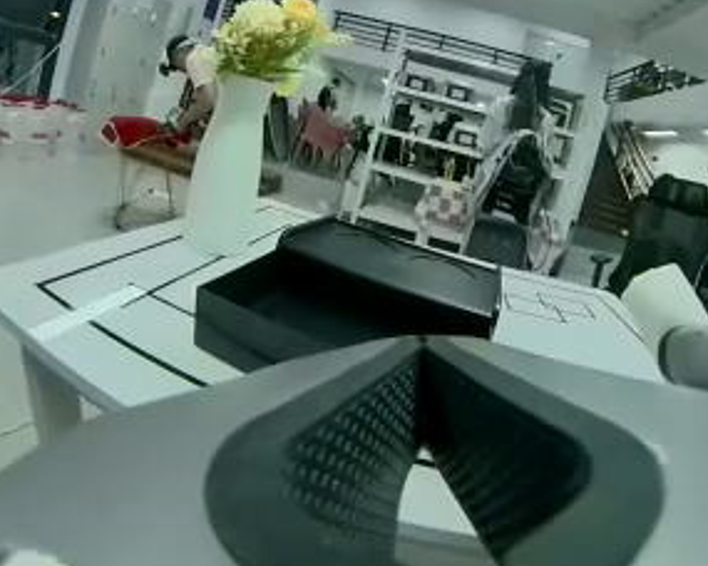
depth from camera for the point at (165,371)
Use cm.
It's roughly 29.9 cm from the lens.

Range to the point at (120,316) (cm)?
About 33.7 cm.

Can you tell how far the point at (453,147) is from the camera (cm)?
Around 312.5 cm.

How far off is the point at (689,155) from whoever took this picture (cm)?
That's 367.2 cm.

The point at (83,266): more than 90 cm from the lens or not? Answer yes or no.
no

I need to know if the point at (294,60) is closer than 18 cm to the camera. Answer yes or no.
no

